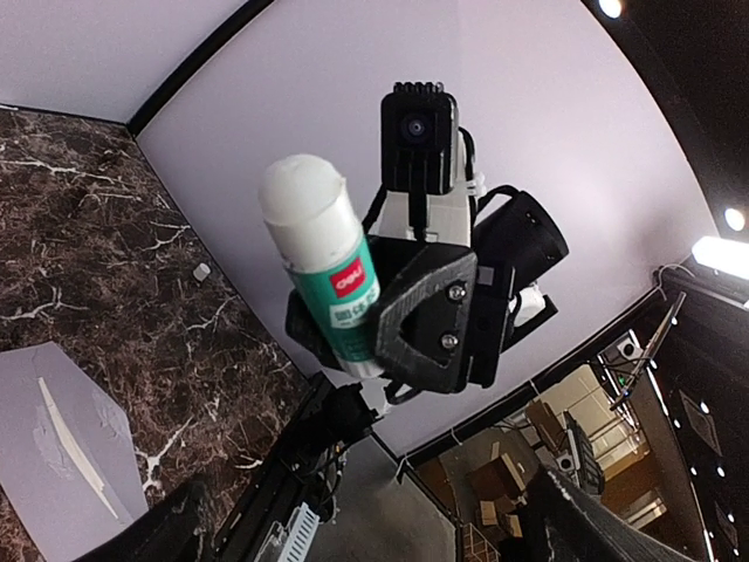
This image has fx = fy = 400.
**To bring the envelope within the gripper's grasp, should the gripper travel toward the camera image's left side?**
yes

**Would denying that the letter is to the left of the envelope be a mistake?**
no

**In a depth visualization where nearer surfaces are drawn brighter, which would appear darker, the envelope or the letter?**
the envelope

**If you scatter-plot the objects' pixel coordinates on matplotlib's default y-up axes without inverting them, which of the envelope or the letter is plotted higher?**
the envelope

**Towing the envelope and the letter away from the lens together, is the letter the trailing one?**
yes

